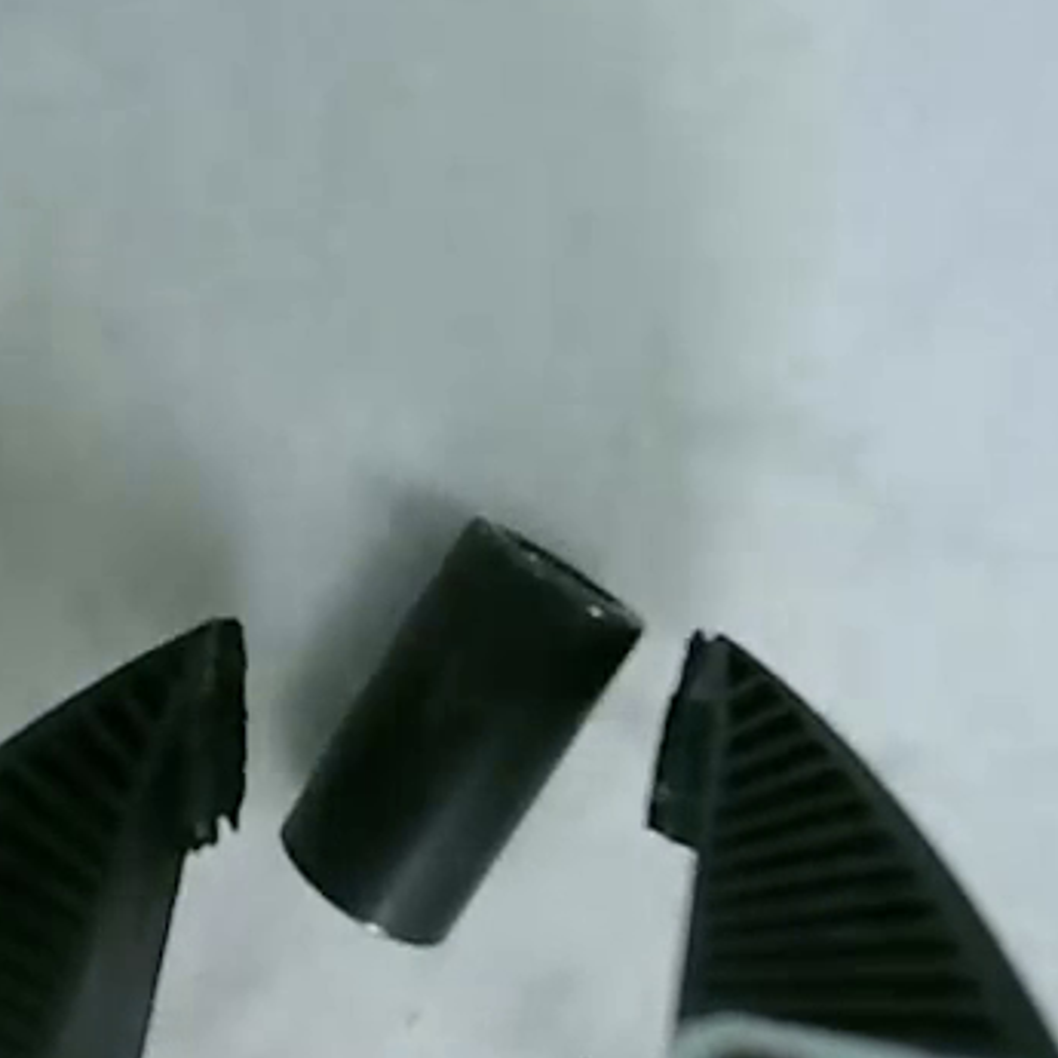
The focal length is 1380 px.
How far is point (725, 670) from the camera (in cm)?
11.6
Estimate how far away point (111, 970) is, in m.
0.097
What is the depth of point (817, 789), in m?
0.102
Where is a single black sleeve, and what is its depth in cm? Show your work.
Position in the image: (461, 734)
Opposite edges: (340, 910), (563, 562)
Span in pixels = sqrt((563 - 340)**2 + (910 - 562)**2) = 413 px
Real span ~ 3.6 cm
Distance from the camera = focal length * real span / span in pixels = 1380 * 3.6 / 413 = 12.0 cm
